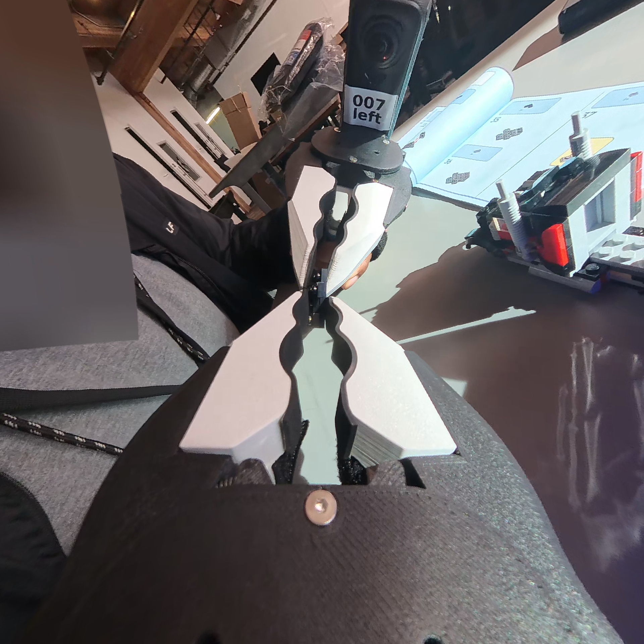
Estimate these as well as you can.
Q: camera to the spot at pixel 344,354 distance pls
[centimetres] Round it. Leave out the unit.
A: 10
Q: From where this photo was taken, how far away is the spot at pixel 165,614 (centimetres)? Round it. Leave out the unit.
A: 4
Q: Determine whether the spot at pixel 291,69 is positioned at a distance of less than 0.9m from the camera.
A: No
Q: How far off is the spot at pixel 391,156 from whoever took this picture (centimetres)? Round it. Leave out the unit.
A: 21
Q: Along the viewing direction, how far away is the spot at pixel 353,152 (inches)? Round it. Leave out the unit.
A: 8
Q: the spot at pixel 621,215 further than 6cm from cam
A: Yes
